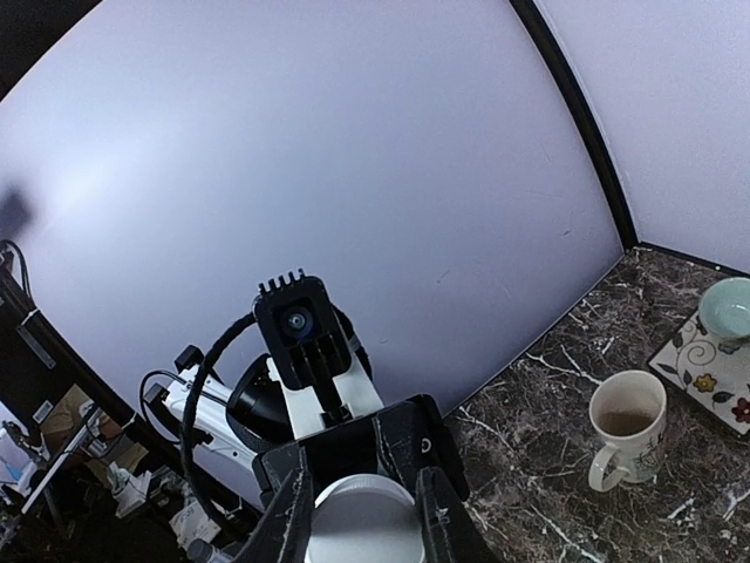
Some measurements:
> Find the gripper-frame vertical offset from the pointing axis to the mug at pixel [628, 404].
21.5 cm down
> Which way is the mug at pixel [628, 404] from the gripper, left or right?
Right
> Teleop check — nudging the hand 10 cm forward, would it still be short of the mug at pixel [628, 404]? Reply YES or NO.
YES
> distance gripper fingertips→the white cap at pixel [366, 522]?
1.7 cm
